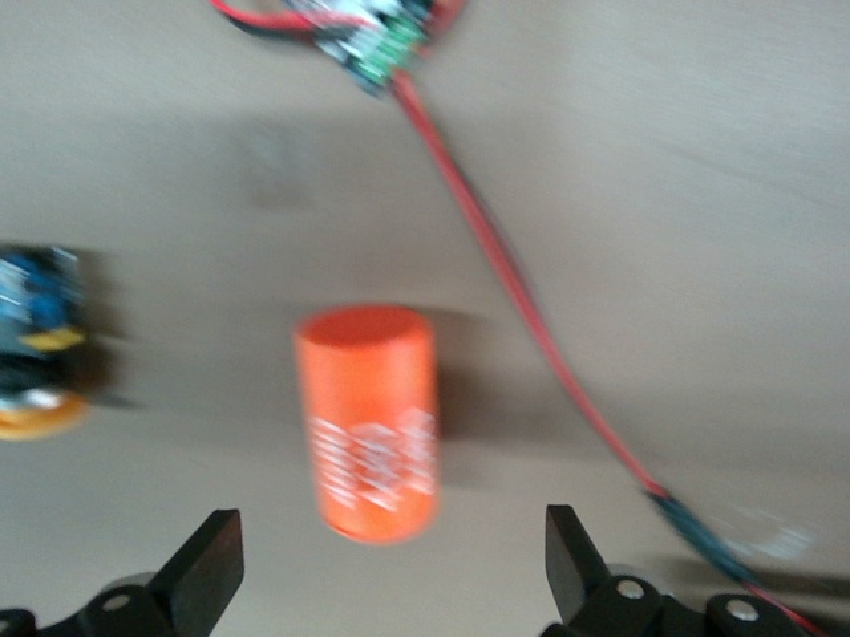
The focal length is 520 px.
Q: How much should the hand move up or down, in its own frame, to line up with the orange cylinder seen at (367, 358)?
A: 50 millimeters up
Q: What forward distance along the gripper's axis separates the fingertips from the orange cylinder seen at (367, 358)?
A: 12 millimeters
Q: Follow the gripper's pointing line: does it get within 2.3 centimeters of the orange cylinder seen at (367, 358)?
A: no
